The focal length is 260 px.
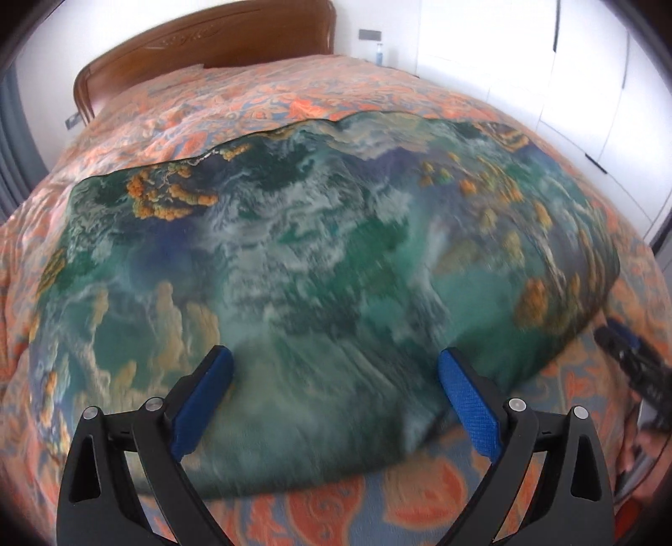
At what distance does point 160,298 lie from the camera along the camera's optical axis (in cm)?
11.7

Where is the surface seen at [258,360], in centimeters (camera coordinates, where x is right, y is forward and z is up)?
(-3.2, 10.2, -3.5)

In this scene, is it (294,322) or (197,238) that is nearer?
(294,322)

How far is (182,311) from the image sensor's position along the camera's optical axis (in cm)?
11.5

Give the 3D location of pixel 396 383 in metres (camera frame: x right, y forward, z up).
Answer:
(0.026, 0.098, -0.044)

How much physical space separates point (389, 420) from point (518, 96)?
163.8 cm

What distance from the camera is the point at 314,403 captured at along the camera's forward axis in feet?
0.303

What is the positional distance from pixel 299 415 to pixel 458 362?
6.5cm

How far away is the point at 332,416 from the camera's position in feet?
0.296

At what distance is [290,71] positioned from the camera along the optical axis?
77.5 cm

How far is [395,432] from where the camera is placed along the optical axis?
90mm

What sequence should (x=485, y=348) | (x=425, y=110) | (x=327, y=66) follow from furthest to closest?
(x=327, y=66), (x=425, y=110), (x=485, y=348)

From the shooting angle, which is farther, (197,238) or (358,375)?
(197,238)

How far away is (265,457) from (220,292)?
0.266ft

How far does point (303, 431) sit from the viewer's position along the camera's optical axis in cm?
8.7

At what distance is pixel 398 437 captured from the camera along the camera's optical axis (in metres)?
0.089

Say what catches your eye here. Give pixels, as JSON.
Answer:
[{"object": "folded green garment", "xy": [319, 268]}]

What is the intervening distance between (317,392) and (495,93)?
1748mm
